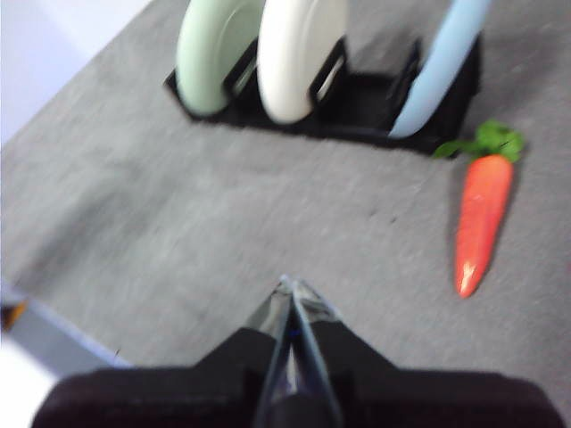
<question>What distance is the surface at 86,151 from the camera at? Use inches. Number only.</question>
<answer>26.4</answer>
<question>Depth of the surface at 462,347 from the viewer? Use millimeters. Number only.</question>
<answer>334</answer>
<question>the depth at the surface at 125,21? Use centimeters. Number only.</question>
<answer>91.4</answer>
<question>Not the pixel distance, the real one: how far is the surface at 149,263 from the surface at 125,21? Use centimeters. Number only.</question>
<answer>68.3</answer>
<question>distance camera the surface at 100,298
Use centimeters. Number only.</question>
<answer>48.2</answer>
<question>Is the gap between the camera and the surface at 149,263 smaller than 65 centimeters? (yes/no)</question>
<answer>yes</answer>
